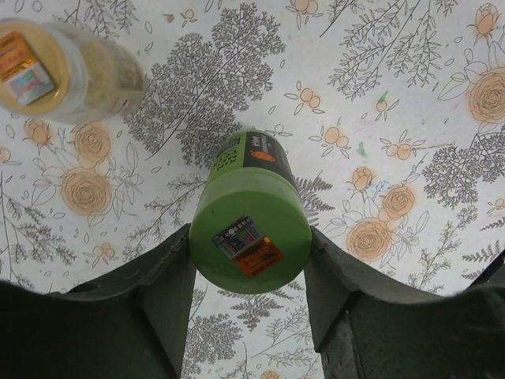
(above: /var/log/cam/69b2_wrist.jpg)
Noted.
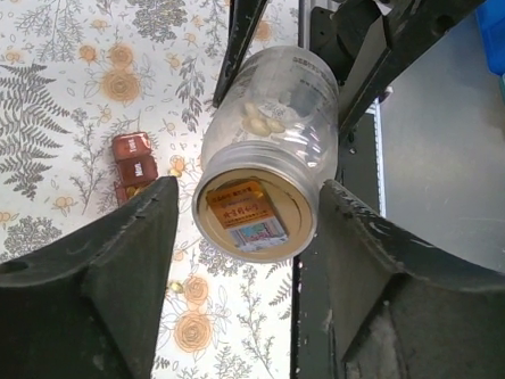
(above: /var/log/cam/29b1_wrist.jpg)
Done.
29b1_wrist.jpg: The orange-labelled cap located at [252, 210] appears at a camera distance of 13 cm.
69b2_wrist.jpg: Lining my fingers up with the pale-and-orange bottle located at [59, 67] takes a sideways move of 8 cm to the left.
